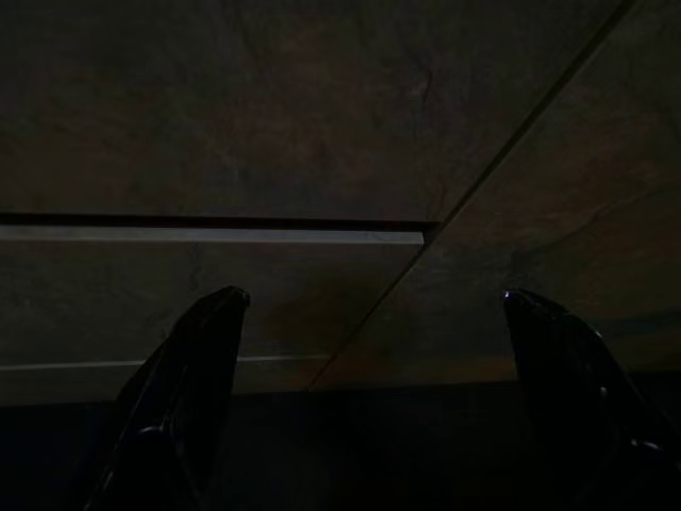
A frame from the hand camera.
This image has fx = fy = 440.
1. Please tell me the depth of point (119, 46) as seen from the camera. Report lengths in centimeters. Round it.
10cm.
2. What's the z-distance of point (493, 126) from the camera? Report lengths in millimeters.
139mm.
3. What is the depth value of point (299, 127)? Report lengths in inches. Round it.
5in.
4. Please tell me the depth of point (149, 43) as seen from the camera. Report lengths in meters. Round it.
0.10m.
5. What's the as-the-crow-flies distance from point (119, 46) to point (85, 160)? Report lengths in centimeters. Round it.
5cm.
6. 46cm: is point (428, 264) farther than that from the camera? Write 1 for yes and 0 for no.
0
